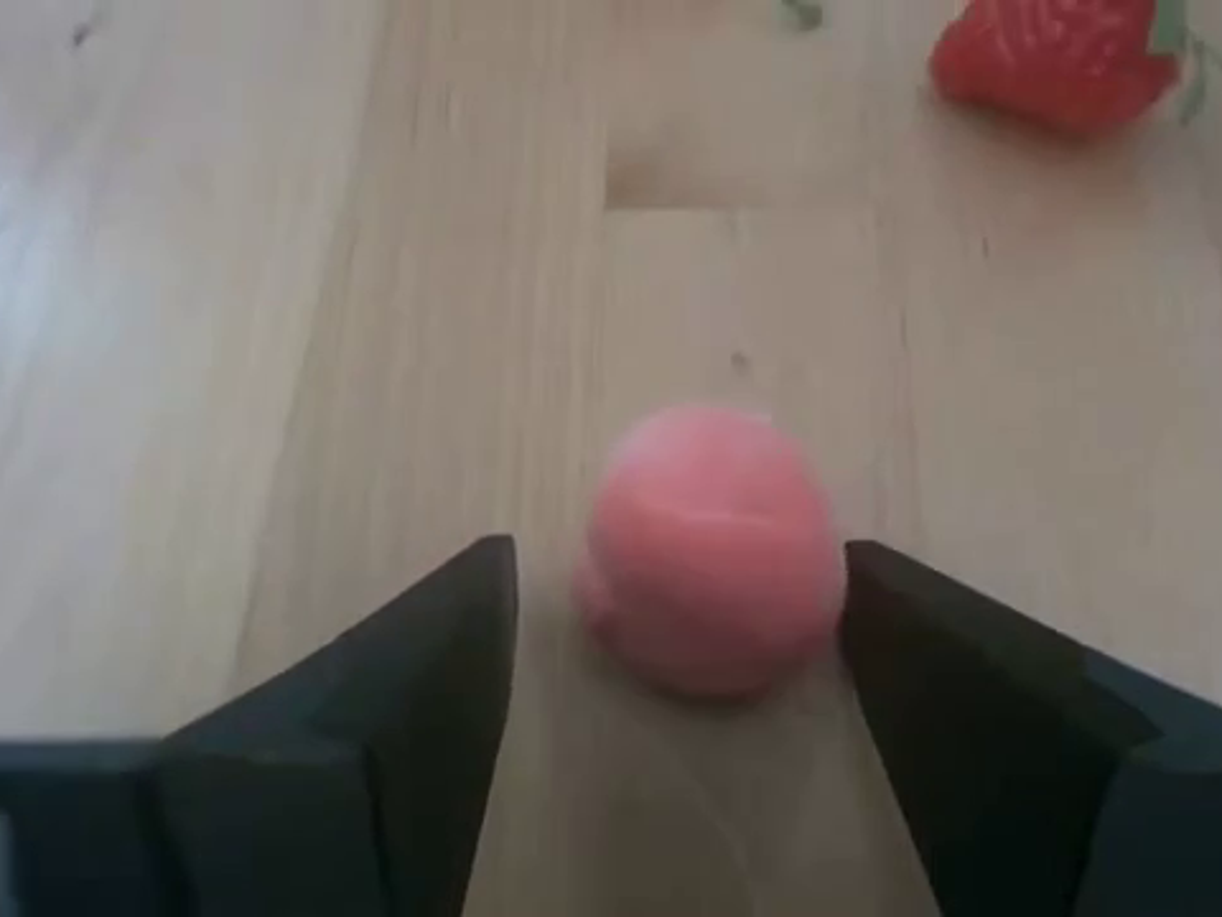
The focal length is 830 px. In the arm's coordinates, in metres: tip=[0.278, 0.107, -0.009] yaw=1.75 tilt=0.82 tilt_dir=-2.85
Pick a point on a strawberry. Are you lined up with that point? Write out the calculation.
Strawberry: at (1062, 62)
Going straight down, the gripper lands at: (684, 598)
Error right in the image ≈ 0.059 m
Error up in the image ≈ 0.075 m
Image right, in the arm's axes = (cos(yaw), sin(yaw)) = (cos(1.75), sin(1.75)) = (-0.178, 0.984)
Image up, in the arm's axes = (-sin(yaw), cos(yaw)) = (-0.984, -0.178)
Move = error right · image right + error up · image up = 0.059 · (-0.178, 0.984) + 0.075 · (-0.984, -0.178) = (-0.084, 0.045) m
Goal = tip + move = (0.278, 0.107) + (-0.084, 0.045) = (0.194, 0.152) m
Distance to move = √((-0.084)² + 0.045²) = 0.095 m
Lined up (within 0.02 m)? 0.095 ≥ 0.02, so no
